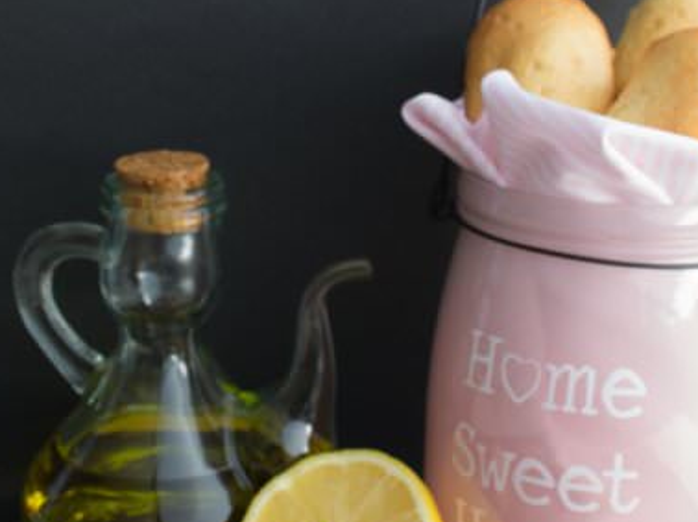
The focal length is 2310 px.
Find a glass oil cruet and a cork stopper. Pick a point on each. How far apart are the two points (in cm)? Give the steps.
Glass oil cruet: pixel (159, 395), depth ≈ 76.5 cm
Cork stopper: pixel (163, 190), depth ≈ 72.6 cm
Offset across the image ≈ 6.3 cm
Depth offset = 76.5 − 72.6 = 3.9 cm
Straight-line distance = √(offset across the image² + depth offset²) = √(6.3² + 3.9²) = 7.4 cm
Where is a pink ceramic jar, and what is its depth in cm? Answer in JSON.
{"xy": [601, 417], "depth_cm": 71.7}
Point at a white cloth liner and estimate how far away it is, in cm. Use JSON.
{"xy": [595, 148], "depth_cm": 67.7}
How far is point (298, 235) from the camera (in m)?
0.817
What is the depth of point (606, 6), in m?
0.779
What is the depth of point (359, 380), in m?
0.840
